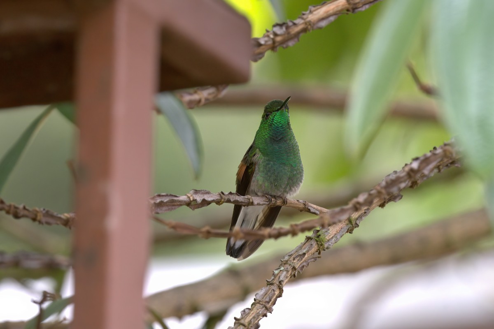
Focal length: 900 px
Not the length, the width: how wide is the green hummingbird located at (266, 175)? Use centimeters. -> 3.7
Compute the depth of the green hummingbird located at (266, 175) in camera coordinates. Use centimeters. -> 52.2
